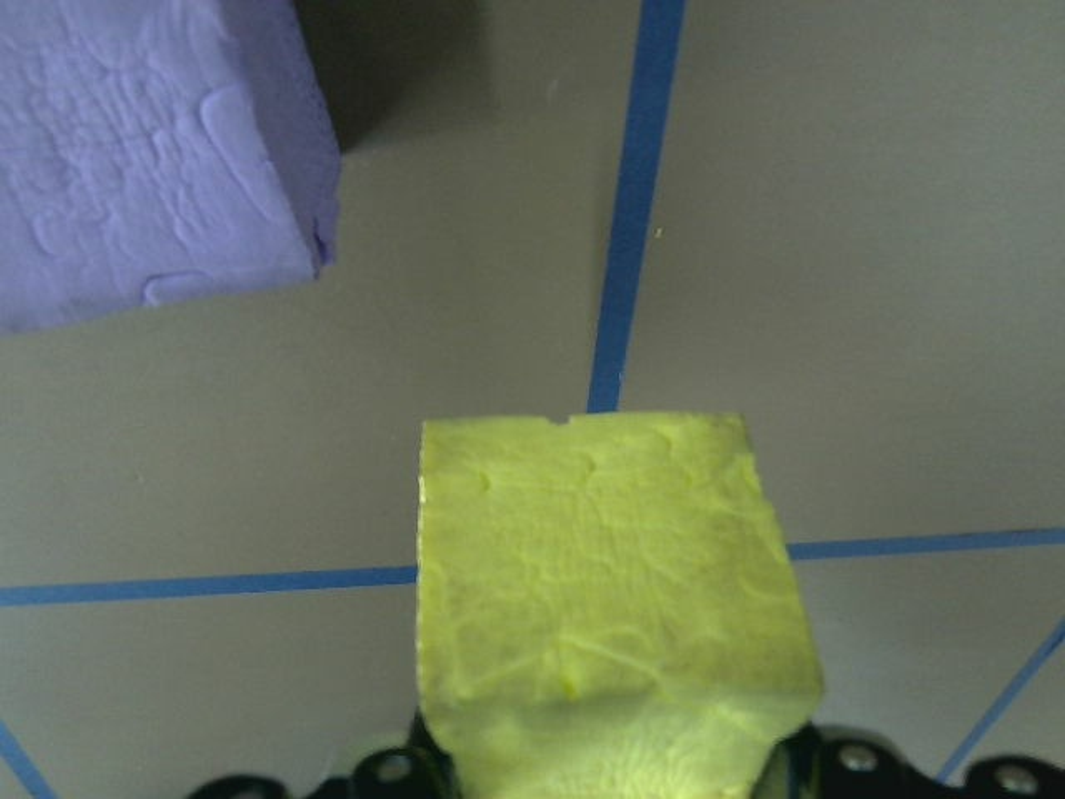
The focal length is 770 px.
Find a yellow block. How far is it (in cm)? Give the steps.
Location: (609, 585)
Edges: (418, 605), (802, 605)
Span in the image = 802 - 418 = 384 px
Real span ≈ 5.6 cm
Depth = focal length · real span / span in the image = 770 · 5.6 / 384 = 11.2 cm
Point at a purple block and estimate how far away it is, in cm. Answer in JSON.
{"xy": [152, 152], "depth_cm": 12.2}
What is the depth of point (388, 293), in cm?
20.9
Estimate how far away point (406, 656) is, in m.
0.32
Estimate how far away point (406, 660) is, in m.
0.32
